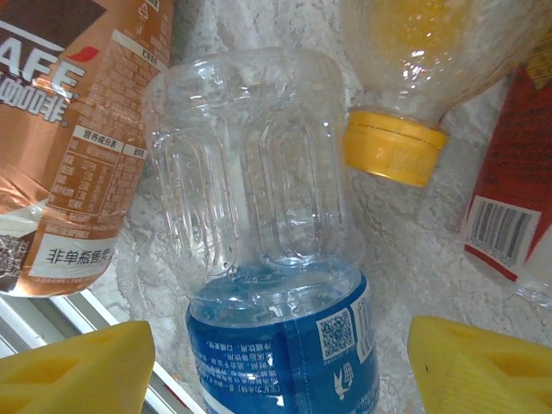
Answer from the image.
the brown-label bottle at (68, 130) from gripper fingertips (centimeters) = 8.4
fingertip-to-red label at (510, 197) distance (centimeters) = 8.2
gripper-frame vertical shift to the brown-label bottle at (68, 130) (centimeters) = up 5.1
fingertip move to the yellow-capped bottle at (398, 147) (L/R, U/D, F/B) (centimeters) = right 3.4, up 4.6, forward 2.7
